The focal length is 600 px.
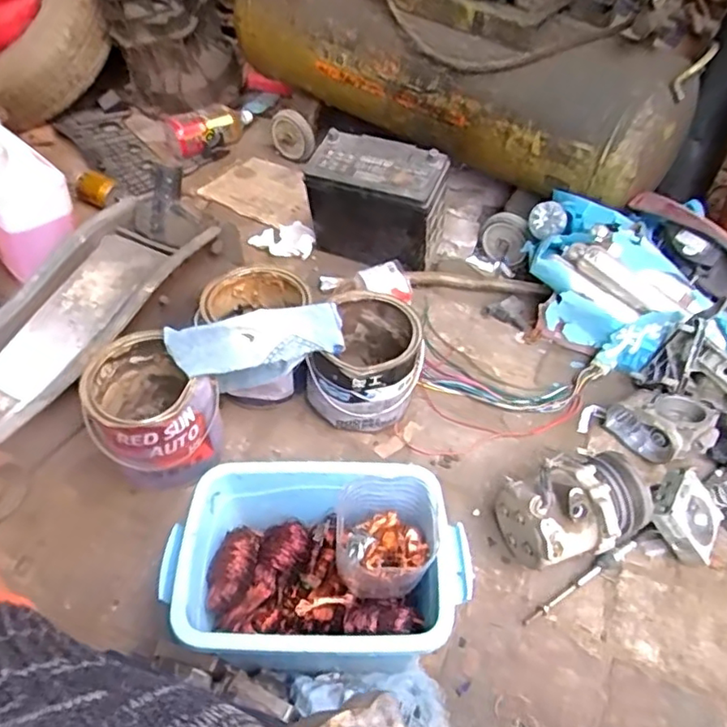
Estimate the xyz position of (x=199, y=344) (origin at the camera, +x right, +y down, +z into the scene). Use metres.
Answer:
(-0.217, -0.025, 0.787)

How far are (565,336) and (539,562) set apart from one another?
385 mm

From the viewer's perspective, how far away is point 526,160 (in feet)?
3.29

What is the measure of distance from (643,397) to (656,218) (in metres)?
0.29

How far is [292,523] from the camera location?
0.69 metres

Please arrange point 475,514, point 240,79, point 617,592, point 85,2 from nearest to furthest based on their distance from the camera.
point 617,592, point 475,514, point 85,2, point 240,79

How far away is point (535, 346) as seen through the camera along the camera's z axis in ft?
3.22

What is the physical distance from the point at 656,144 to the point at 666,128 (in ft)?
0.08

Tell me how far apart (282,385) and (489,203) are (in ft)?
2.23

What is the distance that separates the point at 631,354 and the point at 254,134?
1072 mm

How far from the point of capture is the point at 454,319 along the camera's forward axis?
3.438 ft

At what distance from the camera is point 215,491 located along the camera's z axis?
0.66 metres

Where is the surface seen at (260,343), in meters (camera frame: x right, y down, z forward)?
(-0.135, -0.026, 0.784)

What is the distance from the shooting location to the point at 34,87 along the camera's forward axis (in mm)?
1458

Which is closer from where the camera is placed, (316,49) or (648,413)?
(648,413)

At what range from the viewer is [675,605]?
0.69 metres

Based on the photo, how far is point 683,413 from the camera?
820mm

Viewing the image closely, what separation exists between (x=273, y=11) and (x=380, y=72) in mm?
313

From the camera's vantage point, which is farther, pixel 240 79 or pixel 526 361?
pixel 240 79

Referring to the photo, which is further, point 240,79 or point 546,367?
point 240,79

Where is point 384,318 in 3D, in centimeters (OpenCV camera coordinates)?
(3.1, -6.7, 89.3)

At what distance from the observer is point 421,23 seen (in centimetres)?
106.3

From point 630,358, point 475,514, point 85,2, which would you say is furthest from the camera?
point 85,2
